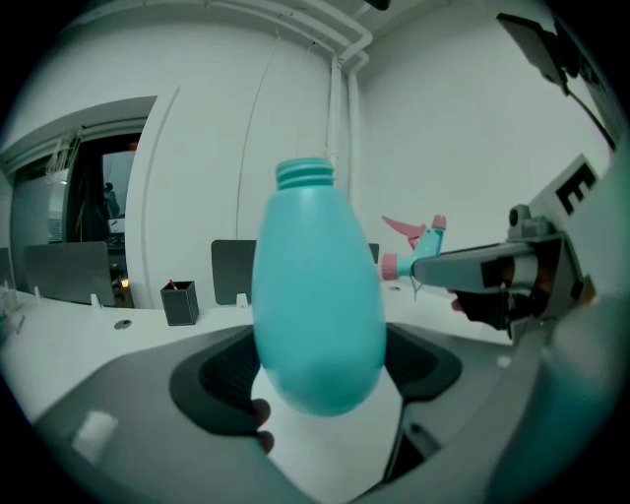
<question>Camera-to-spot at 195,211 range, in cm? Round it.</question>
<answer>55</answer>
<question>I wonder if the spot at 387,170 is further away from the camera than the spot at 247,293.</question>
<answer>yes</answer>
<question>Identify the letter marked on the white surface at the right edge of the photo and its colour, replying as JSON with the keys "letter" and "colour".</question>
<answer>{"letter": "E", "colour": "black"}</answer>
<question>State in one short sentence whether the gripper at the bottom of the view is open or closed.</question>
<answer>It is closed around an object, with its jaws held apart by it.</answer>
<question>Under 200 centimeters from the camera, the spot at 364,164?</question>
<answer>yes</answer>
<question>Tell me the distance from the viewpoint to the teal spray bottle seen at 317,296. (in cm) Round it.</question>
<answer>5</answer>
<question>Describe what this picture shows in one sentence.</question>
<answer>A gripper holds a teal bottle without its top above a white table, while another gripper on the right holds a teal and pink spray nozzle.</answer>
